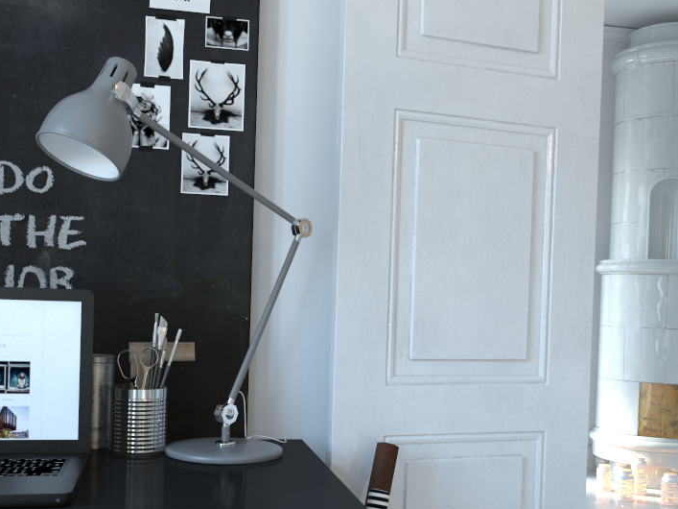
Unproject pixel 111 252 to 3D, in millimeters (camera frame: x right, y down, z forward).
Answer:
(-492, -4, 1848)

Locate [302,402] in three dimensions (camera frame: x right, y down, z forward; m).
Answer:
(-0.09, 0.35, 1.98)

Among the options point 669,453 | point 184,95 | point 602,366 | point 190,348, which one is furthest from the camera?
point 602,366

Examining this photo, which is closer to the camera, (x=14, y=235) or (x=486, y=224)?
(x=14, y=235)

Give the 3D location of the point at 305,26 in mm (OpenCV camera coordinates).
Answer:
(-78, -526, 2015)

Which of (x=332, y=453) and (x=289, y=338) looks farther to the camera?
(x=289, y=338)

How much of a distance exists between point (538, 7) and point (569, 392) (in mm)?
908

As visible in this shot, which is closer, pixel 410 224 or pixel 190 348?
pixel 190 348

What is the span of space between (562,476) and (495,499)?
0.19 meters

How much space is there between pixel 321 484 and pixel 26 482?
466 millimetres

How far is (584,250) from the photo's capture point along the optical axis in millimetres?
2053

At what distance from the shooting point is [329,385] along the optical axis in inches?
72.3

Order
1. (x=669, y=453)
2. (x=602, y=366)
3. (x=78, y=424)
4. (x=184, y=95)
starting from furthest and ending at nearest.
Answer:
(x=602, y=366), (x=669, y=453), (x=184, y=95), (x=78, y=424)

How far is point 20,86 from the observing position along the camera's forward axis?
1826 millimetres

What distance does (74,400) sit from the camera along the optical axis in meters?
1.51

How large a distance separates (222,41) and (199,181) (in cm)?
31

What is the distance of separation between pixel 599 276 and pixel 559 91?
11.9ft

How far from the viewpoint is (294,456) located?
5.38 ft

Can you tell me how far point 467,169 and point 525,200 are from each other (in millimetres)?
166

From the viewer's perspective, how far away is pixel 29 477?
129cm

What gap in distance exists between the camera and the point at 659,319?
4887 mm

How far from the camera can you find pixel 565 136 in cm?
204

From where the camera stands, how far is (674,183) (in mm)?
5034
